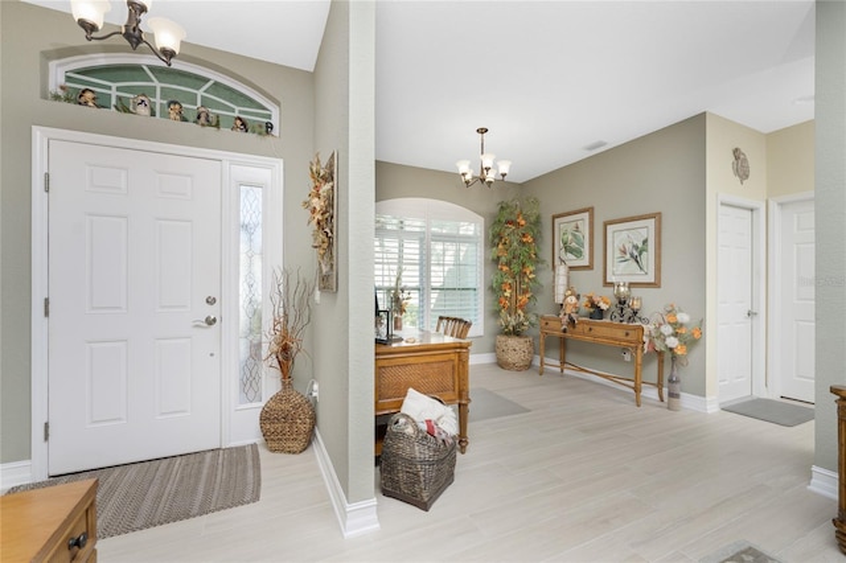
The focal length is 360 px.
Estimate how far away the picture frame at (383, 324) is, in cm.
256.8
